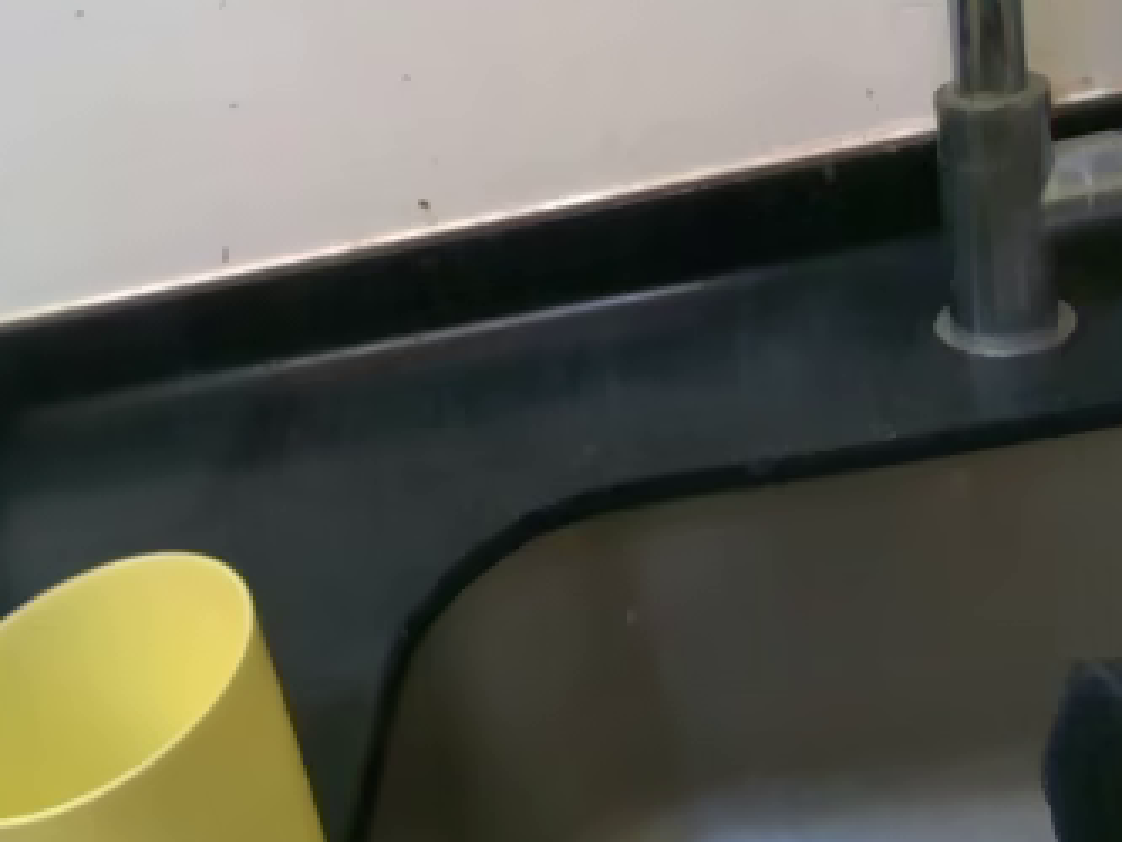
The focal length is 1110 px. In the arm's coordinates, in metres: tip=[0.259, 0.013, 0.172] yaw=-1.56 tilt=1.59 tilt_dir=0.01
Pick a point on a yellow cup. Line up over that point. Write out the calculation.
Yellow cup: at (133, 719)
Spot straight below the gripper: below the picture
Gap right in the picture ≈ -0.130 m
Gap up in the picture ≈ 0.119 m
Picture right, in the arm's axes = (cos(yaw), sin(yaw)) = (cos(-1.56), sin(-1.56)) = (0.011, -1.000)
Picture up, in the arm's axes = (-sin(yaw), cos(yaw)) = (1.000, 0.011)
Move = gap right × picture right + gap up × picture up = -0.130 × (0.011, -1.000) + 0.119 × (1.000, 0.011) = (0.118, 0.131) m
Target = tip + move = (0.259, 0.013) + (0.118, 0.131) = (0.377, 0.144) m
Length of the move = √(0.118² + 0.131²) = 0.176 m
Lined up before the move (within 0.02 m)? 0.176 ≥ 0.02, so no
